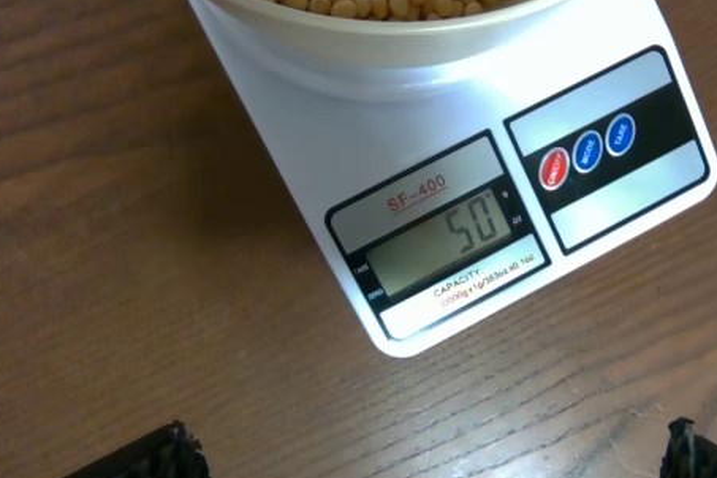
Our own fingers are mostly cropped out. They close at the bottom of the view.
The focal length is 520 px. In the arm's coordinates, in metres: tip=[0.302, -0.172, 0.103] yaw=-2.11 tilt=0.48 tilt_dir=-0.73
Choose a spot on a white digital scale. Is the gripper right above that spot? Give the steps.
White digital scale: pixel (480, 168)
Going straight down, the gripper lands at: (405, 370)
Offset right in the picture ≈ 0.026 m
Offset up in the picture ≈ 0.076 m
Picture right, in the arm's axes = (cos(yaw), sin(yaw)) = (cos(-2.11), sin(-2.11)) = (-0.513, -0.858)
Picture up, in the arm's axes = (-sin(yaw), cos(yaw)) = (0.858, -0.513)
Move = offset right * picture right + offset up * picture up = 0.026 * (-0.513, -0.858) + 0.076 * (0.858, -0.513) = (0.052, -0.061) m
Target = tip + move = (0.302, -0.172) + (0.052, -0.061) = (0.354, -0.233) m
Distance to move = sqrt(0.052^2 + (-0.061)^2) = 0.080 m
Lined up (within 0.02 m)? 0.080 >= 0.02, so no
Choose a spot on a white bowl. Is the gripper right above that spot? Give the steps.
White bowl: pixel (345, 41)
Going straight down, the gripper lands at: (405, 370)
Offset right in the picture ≈ -0.017 m
Offset up in the picture ≈ 0.082 m
Picture right, in the arm's axes = (cos(yaw), sin(yaw)) = (cos(-2.11), sin(-2.11)) = (-0.513, -0.858)
Picture up, in the arm's axes = (-sin(yaw), cos(yaw)) = (0.858, -0.513)
Move = offset right * picture right + offset up * picture up = -0.017 * (-0.513, -0.858) + 0.082 * (0.858, -0.513) = (0.079, -0.027) m
Target = tip + move = (0.302, -0.172) + (0.079, -0.027) = (0.381, -0.199) m
Distance to move = sqrt(0.079^2 + (-0.027)^2) = 0.083 m
Lined up (within 0.02 m)? 0.083 >= 0.02, so no
